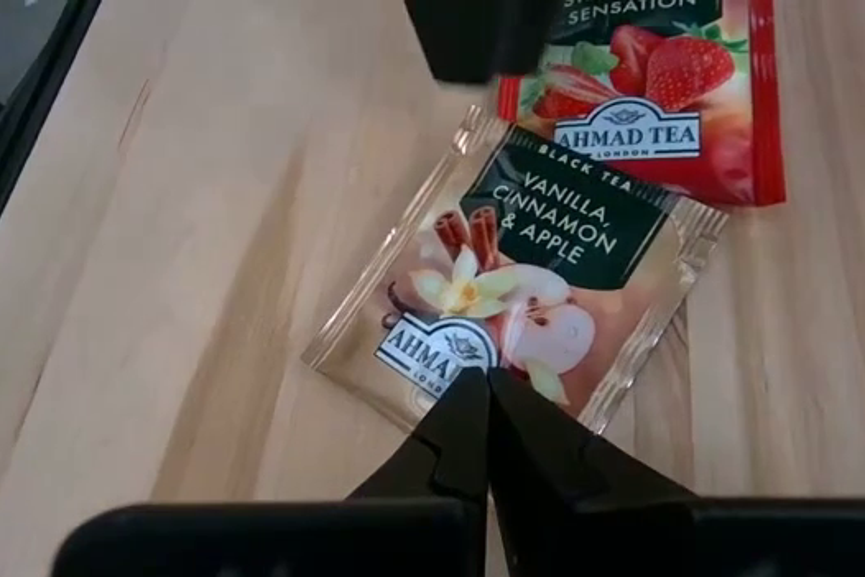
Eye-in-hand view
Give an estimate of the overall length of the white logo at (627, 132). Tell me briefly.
around 0.027 m
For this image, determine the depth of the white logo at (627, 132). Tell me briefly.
It's about 0.106 m away.
